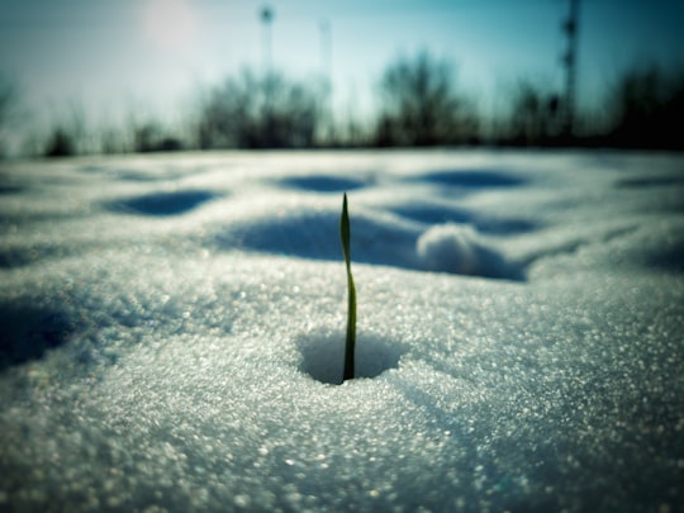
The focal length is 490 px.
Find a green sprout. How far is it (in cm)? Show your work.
Position in the image: (351, 293)
Edge pixels: (345, 193), (350, 379)
Size in the image = sqrt((350 - 345)^2 + (379 - 193)^2) = 186 px
Physical size: about 5.7 cm
Distance = focal length * physical size / size in the image = 490 * 5.7 / 186 = 15.0 cm
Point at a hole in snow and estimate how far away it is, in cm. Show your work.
Position in the image: (333, 356)
Edge pixels: (302, 357), (403, 354)
Size in the image = sqrt((403 - 302)^2 + (357 - 354)^2) = 101 px
Physical size: about 3.5 cm
Distance = focal length * physical size / size in the image = 490 * 3.5 / 101 = 17.0 cm
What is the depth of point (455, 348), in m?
0.162
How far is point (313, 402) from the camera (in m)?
0.138
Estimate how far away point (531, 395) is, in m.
0.139
